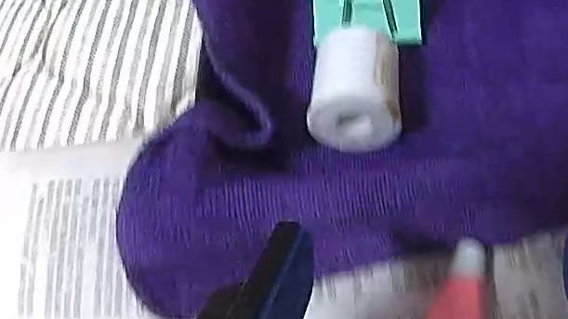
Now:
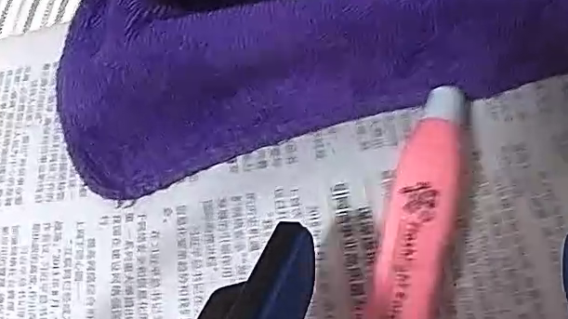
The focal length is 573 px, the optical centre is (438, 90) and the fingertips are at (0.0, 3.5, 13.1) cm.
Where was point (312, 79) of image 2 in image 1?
[353, 235]
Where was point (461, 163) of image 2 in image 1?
[483, 315]
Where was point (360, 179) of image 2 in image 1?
out of view
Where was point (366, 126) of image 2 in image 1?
[399, 271]
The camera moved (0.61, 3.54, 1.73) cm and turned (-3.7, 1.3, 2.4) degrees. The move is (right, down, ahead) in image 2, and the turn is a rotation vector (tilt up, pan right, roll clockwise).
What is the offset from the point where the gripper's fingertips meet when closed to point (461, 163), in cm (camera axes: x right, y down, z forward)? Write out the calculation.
Same point in image 1: (483, 315)
Lens distortion: too large to triangulate
Depth by eye: about 13.9 cm
Right of the camera = (x - centre x) * depth / focal length = (461 - 438) * 13.9 / 573 = 0.6 cm
Down from the camera = (y - centre y) * depth / focal length = (163 - 90) * 13.9 / 573 = 1.8 cm
From the fingertips = (right, down, depth) - fingertips = (0.6, 1.8, 13.9) - (0.0, 3.5, 13.1) = (0.6, -1.7, 0.8) cm
Is that point where the fingertips would close? maybe
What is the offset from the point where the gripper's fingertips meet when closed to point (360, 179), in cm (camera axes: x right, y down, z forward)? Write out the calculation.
Same point in image 1: out of view, so can't triangulate
Depth by eye: about 14.6 cm
Right of the camera = (x - centre x) * depth / focal length = (360 - 438) * 14.6 / 573 = -2.0 cm
Down from the camera = (y - centre y) * depth / focal length = (179 - 90) * 14.6 / 573 = 2.3 cm
From the fingertips = (right, down, depth) - fingertips = (-2.0, 2.3, 14.6) - (0.0, 3.5, 13.1) = (-2.0, -1.2, 1.5) cm
Is that point where the fingertips would close? no
